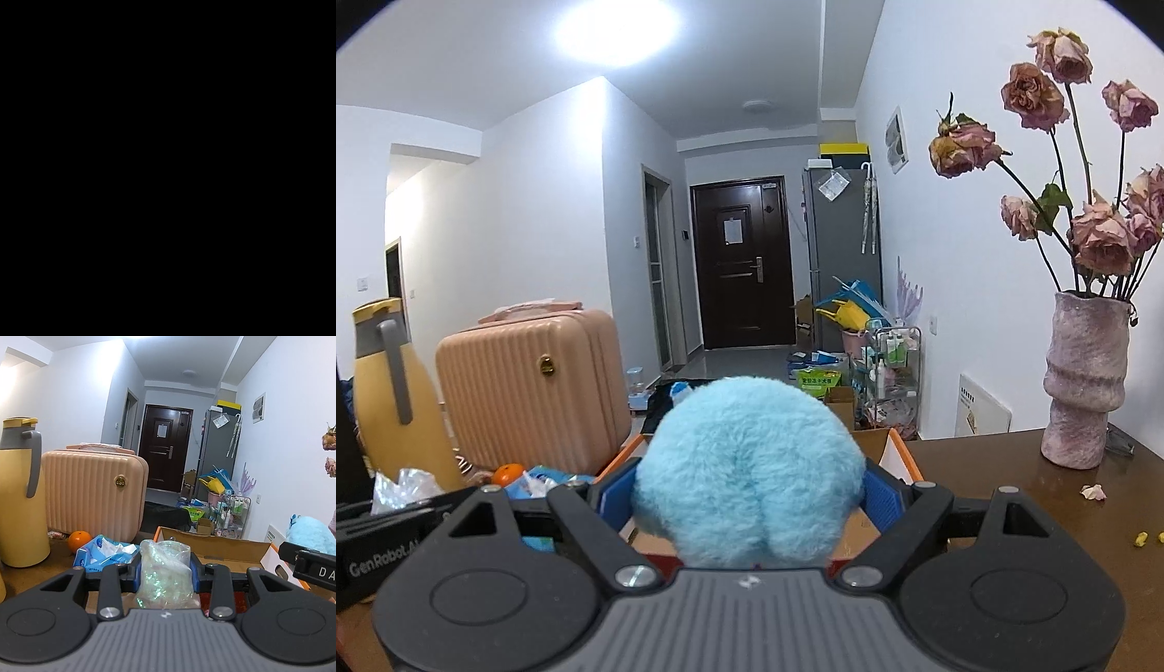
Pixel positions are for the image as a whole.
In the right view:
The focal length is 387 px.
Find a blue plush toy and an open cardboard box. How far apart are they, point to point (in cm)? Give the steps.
Blue plush toy: pixel (751, 471), depth ≈ 12.4 cm
Open cardboard box: pixel (903, 455), depth ≈ 38.6 cm
Difference across the image ≈ 17.4 cm
Depth difference = 38.6 - 12.4 = 26.2 cm
Straight-line distance = √(difference across the image² + depth difference²) = √(17.4² + 26.2²) = 31.5 cm
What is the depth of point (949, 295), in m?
1.442
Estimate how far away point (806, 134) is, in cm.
381.7
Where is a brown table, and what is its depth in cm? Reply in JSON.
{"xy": [983, 466], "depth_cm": 45.5}
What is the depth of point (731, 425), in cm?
13.3
